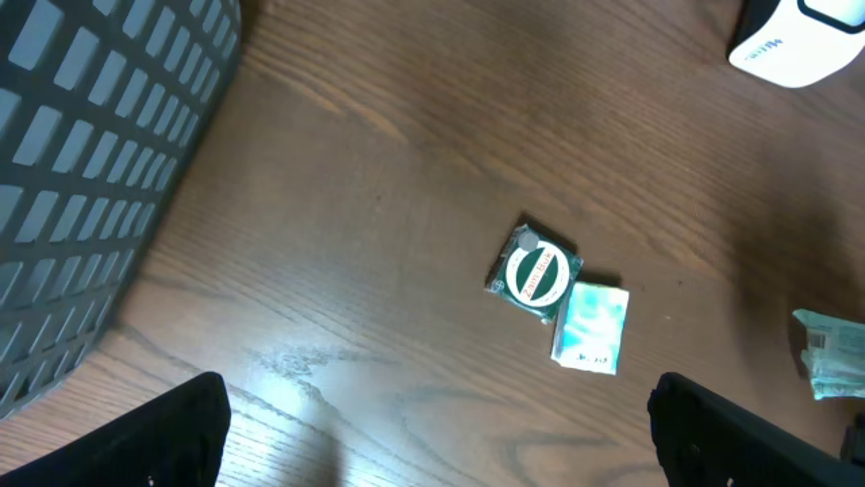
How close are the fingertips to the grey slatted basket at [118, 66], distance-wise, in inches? 8.9 in in a straight line.
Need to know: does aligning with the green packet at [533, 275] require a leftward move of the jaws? No
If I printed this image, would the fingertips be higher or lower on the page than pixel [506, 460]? The fingertips are higher in the image.
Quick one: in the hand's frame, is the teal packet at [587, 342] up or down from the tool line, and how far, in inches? For the arm to point straight at the teal packet at [587, 342], its up/down shift in the end effector's frame is 6.7 in down.
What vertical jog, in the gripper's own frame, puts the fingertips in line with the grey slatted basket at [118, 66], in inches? The gripper should go 2.2 in up.
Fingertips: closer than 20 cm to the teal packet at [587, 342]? No
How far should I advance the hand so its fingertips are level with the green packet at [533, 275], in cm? I'd say 25.7 cm.
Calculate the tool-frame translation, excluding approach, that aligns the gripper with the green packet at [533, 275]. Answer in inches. It's 3.3 in right and 4.6 in down in the gripper's frame.
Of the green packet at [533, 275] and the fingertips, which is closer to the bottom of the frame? The fingertips are nearer the bottom of the frame than the green packet at [533, 275].
